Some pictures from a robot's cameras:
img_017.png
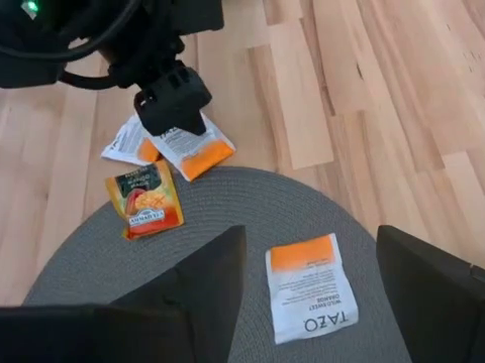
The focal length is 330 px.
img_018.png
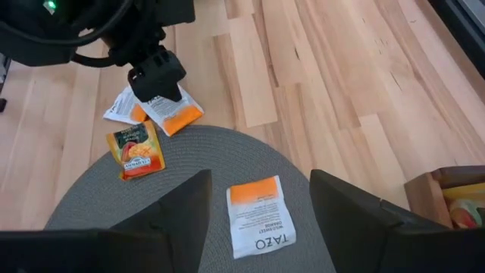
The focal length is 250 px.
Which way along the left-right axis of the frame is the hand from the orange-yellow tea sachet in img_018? right
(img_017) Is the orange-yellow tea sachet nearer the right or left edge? left
